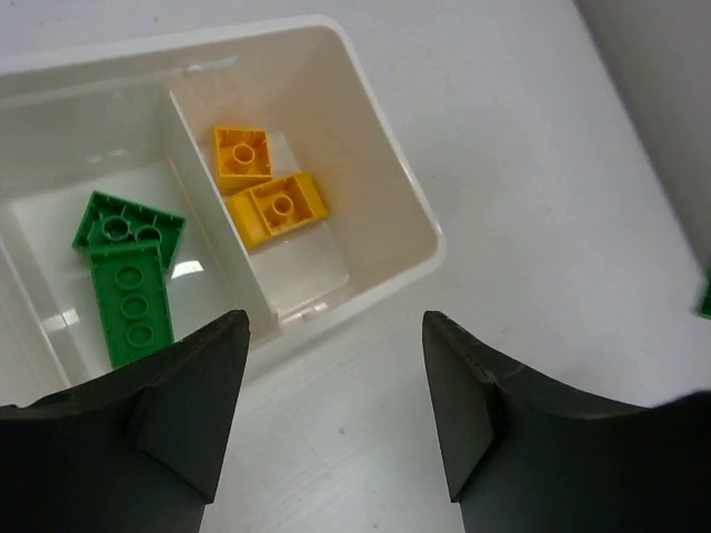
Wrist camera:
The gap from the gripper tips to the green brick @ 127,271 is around 125 mm.
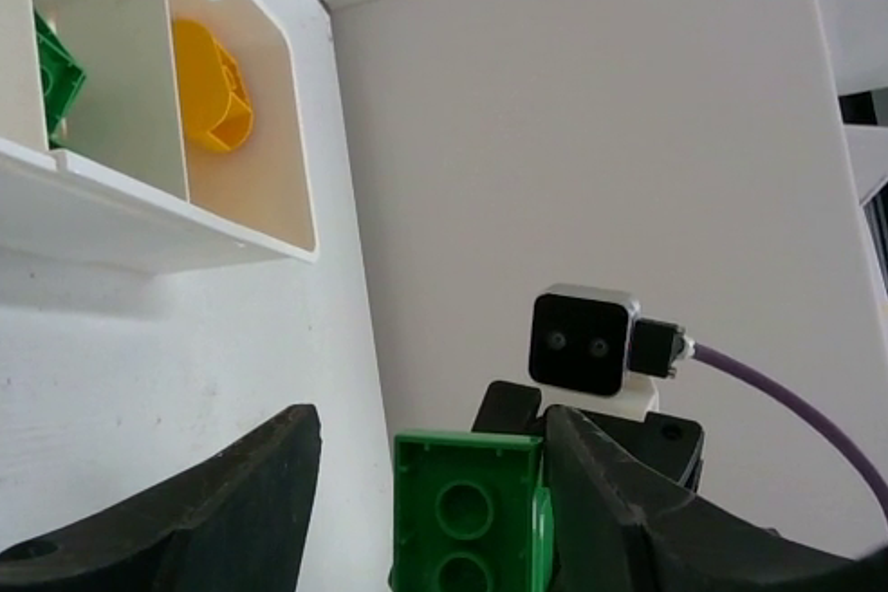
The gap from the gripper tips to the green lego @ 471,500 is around 19 mm.
